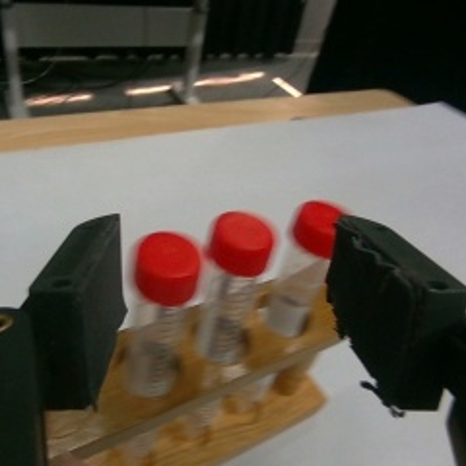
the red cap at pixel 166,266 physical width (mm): 17
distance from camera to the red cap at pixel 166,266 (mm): 114
